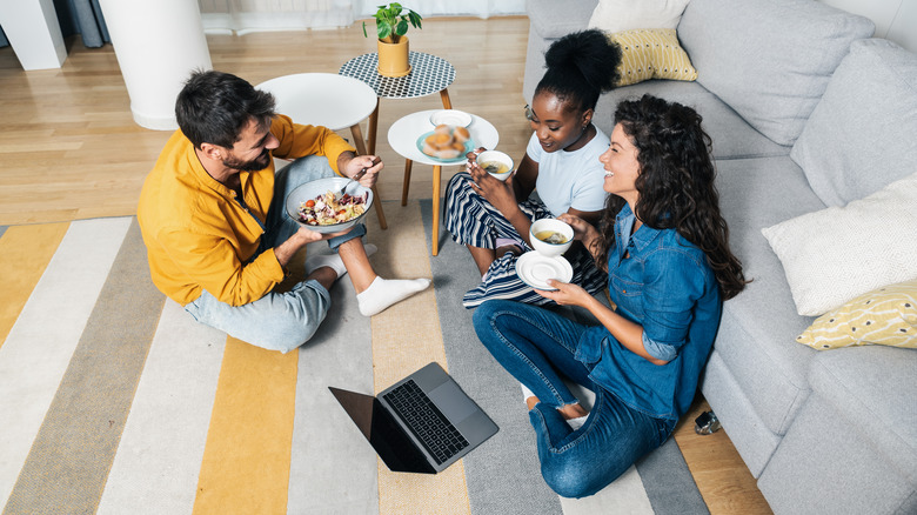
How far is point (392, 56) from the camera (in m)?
2.27
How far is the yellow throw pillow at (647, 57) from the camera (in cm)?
241.4
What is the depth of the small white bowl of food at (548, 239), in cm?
155.8
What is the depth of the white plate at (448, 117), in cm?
208.6
